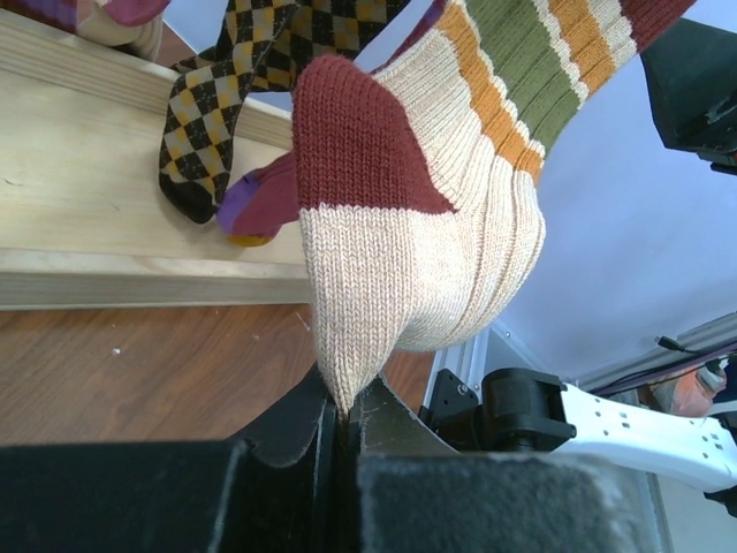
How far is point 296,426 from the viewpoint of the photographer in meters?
0.081

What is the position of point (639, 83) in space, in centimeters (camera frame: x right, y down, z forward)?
(30.4, -22.7, 51.1)

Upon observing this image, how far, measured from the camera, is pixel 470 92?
13.6 cm

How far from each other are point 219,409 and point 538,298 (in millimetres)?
529

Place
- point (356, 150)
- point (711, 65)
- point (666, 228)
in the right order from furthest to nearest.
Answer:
point (666, 228) → point (711, 65) → point (356, 150)

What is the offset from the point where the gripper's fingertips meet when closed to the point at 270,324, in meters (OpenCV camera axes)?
(-0.096, 0.019, 0.292)

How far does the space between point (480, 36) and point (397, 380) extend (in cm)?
43.3

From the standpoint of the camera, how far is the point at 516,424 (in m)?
0.402

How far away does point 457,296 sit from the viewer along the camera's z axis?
0.120 metres

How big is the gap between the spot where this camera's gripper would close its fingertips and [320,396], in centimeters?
5.1

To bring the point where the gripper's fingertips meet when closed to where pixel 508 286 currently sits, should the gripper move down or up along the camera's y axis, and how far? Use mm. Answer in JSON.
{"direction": "up", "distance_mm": 23}

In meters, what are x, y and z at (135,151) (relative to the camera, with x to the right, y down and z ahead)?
(-0.230, -0.123, 0.425)

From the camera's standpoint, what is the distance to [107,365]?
0.323m

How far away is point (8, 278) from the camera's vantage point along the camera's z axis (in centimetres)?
27.1

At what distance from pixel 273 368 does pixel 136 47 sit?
0.324m

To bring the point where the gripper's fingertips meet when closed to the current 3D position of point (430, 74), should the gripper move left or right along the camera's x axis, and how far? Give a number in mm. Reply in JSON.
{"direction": "right", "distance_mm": 23}

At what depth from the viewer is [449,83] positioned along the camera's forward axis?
130 millimetres

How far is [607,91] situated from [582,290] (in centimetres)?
29.2

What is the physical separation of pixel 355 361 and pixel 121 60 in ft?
1.464

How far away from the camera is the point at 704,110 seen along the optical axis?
0.862 feet

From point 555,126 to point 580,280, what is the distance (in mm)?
567

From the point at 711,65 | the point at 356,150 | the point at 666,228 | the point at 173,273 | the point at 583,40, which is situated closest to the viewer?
the point at 356,150

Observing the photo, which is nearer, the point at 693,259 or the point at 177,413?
the point at 177,413

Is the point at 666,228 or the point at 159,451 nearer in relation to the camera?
the point at 159,451

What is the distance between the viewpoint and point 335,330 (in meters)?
0.094

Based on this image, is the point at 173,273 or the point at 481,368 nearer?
the point at 173,273

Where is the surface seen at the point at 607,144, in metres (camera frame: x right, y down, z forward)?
(0.290, -0.170, 0.557)
